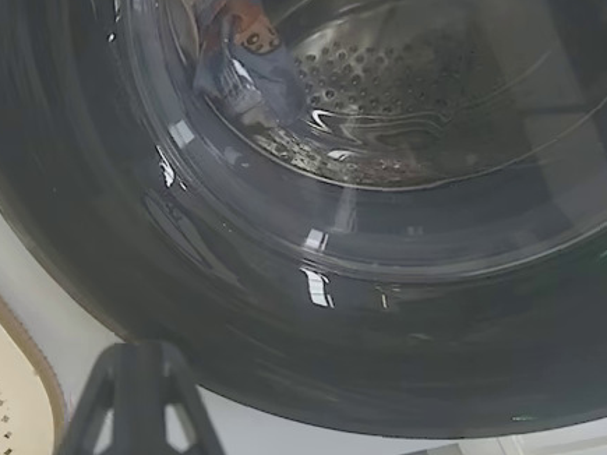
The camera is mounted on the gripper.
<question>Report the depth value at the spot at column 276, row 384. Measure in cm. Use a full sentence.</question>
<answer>Measured from the camera, the spot at column 276, row 384 is 39.3cm away.</answer>
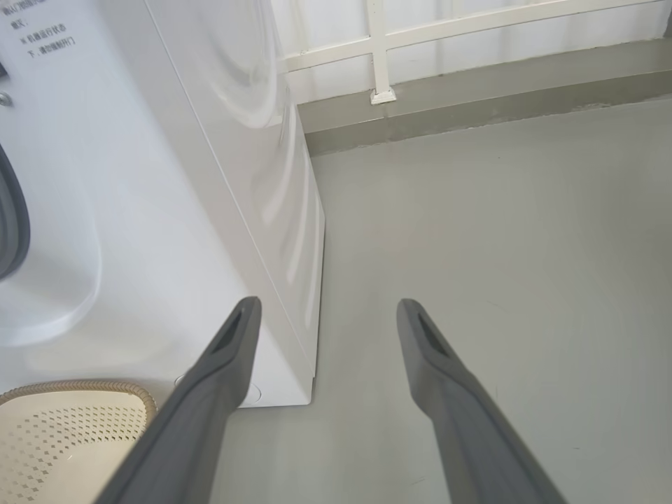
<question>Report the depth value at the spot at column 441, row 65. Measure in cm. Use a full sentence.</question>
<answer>Measured from the camera, the spot at column 441, row 65 is 93.3cm away.</answer>
